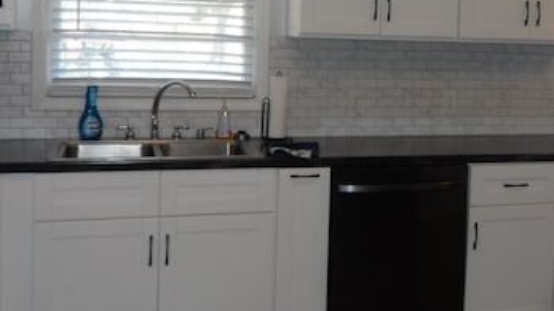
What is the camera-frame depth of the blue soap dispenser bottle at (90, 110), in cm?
366.4
